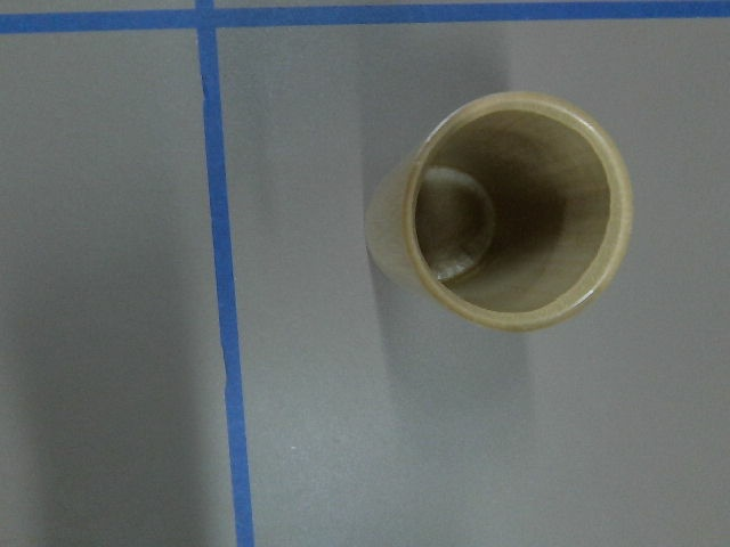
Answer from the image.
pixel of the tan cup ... 513,210
